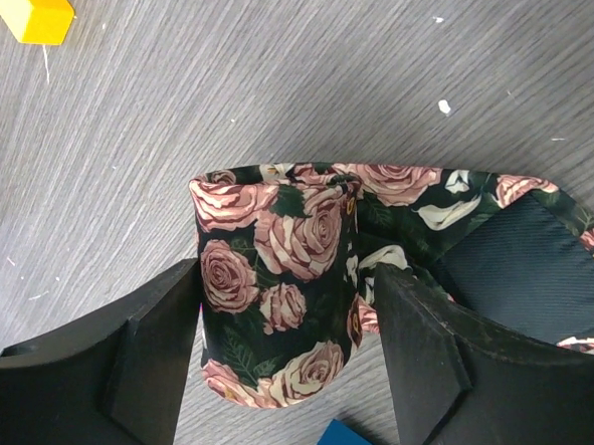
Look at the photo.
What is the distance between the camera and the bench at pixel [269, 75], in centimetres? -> The bench at pixel [269, 75] sits about 19 cm away.
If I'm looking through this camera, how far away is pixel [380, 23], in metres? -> 0.16 m or so.
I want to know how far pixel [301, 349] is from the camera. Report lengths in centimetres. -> It's about 13 cm away.
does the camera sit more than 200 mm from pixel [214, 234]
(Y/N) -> N.
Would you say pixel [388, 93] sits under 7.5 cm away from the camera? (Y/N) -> N.
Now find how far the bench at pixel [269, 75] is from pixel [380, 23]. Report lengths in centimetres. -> About 5 cm, straight-line.
